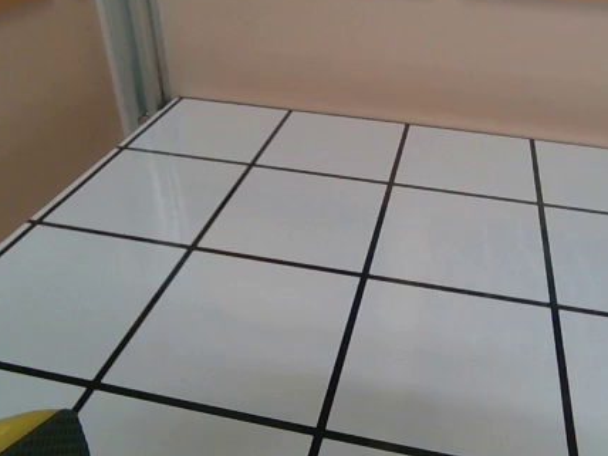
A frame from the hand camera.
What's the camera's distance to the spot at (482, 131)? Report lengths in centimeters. About 47.9 cm.
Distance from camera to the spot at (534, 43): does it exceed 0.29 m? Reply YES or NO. YES
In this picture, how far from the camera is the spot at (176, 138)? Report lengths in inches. Roughly 17.4 in.
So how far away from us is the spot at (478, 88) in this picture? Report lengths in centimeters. Maybe 46.2 cm.
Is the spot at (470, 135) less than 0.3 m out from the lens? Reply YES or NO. NO
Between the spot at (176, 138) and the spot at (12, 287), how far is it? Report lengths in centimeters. About 18.1 cm apart.
